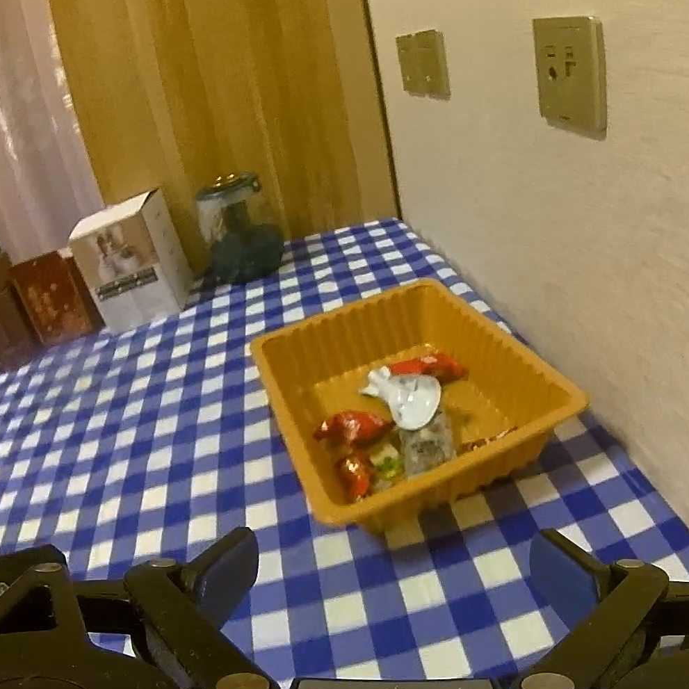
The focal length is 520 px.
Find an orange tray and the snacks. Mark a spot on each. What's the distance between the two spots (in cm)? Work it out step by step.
Orange tray: pixel (320, 487), depth ~ 34.9 cm
Snacks: pixel (412, 399), depth ~ 45.4 cm
Offset in the image plane ~ 9.1 cm
Depth offset = 45.4 - 34.9 = 10.5 cm
Total distance = sqrt(offset in the image plane**2 + depth offset**2) = sqrt(9.1**2 + 10.5**2) = 13.9 cm
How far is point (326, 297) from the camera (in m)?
0.708
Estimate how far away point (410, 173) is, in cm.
78.2
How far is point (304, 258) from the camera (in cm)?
82.6
